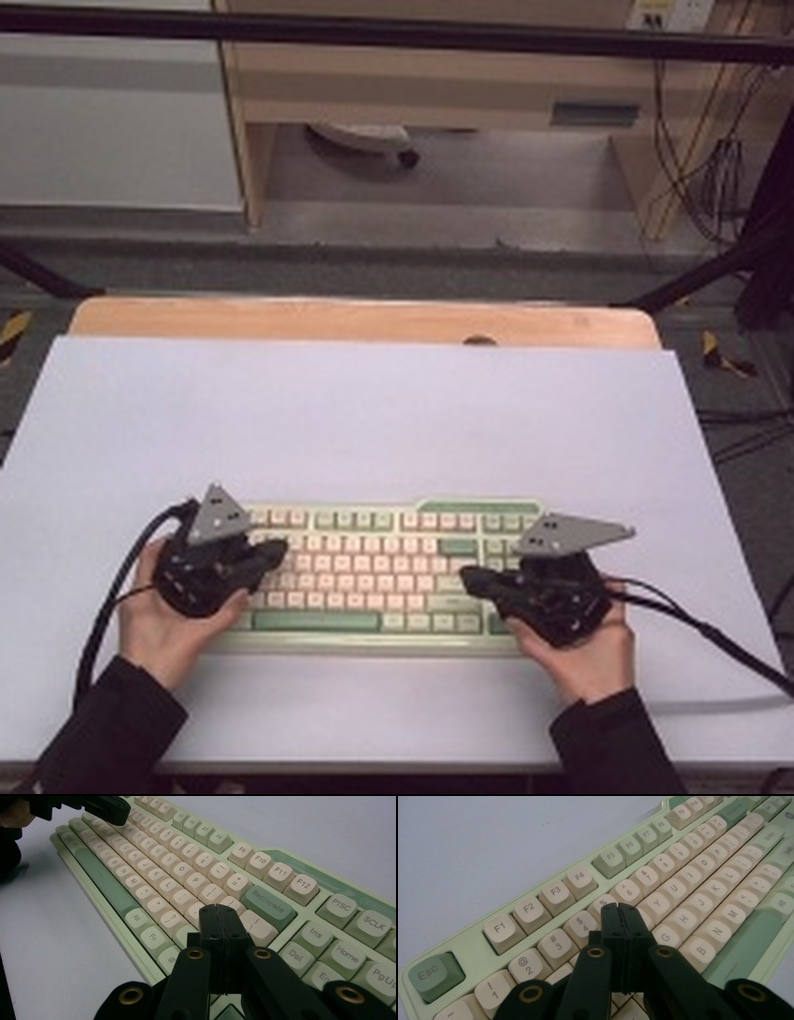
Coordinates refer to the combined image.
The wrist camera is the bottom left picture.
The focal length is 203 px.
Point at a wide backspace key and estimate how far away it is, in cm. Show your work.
Location: (268, 907)
Edges: (248, 890), (289, 922)
Apparent size = √((289 − 248)² + (922 − 890)²) = 52 px
Actual size ≈ 3.6 cm
Depth = focal length × actual size / apparent size = 203 × 3.6 / 52 = 14.1 cm
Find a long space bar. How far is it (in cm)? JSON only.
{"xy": [100, 880], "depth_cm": 18.9}
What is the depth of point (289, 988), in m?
0.054
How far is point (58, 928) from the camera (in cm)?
19.9
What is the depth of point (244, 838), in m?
0.235
